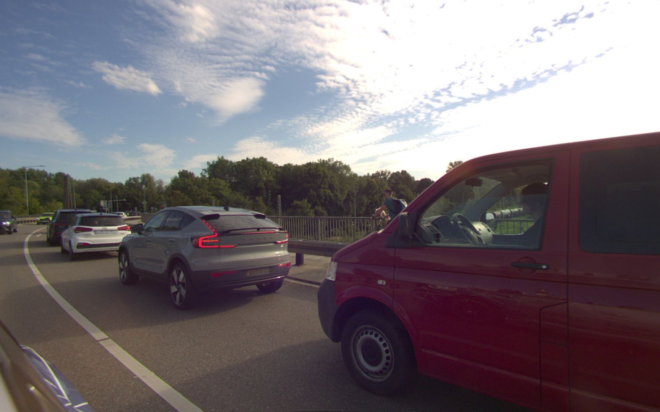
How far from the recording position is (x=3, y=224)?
2437cm

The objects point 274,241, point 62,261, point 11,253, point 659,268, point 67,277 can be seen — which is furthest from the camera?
point 11,253

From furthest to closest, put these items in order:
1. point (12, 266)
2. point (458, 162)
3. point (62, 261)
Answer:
1. point (62, 261)
2. point (12, 266)
3. point (458, 162)

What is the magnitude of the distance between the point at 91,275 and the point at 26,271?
6.94 ft

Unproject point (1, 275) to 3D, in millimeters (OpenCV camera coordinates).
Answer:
(-7900, 1676, 8373)

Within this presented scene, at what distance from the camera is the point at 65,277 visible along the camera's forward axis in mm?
8020

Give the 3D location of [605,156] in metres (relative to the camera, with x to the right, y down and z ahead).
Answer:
(1.63, -0.27, 1.99)

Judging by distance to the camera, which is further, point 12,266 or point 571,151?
point 12,266

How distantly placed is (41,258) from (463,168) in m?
14.3

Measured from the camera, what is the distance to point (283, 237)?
572cm

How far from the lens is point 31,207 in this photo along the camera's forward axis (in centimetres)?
6414

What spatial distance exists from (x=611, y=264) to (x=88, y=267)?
1138cm

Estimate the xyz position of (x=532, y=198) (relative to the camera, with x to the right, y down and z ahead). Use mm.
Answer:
(1453, -43, 2401)

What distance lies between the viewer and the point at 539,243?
2297mm

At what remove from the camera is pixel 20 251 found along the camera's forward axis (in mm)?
13965

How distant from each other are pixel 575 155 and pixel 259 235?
4.15 metres

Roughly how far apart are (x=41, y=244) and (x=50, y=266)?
969 centimetres

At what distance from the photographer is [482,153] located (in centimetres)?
244

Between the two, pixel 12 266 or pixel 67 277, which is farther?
pixel 12 266

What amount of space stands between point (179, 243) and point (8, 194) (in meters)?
65.4

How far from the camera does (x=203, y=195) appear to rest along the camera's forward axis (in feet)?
262

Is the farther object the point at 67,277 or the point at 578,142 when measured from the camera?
the point at 67,277

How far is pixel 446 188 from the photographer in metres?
2.44
